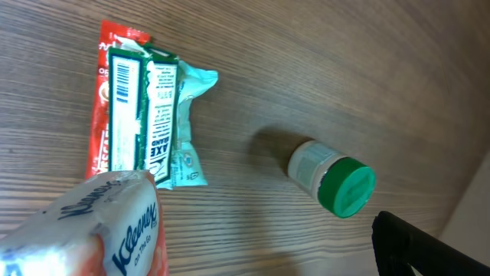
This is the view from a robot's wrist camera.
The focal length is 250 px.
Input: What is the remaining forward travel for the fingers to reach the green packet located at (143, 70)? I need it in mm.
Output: 78 millimetres.
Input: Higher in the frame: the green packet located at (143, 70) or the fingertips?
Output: The green packet located at (143, 70).
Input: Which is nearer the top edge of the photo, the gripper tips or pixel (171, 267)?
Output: The gripper tips.
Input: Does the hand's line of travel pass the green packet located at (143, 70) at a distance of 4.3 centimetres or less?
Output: No.
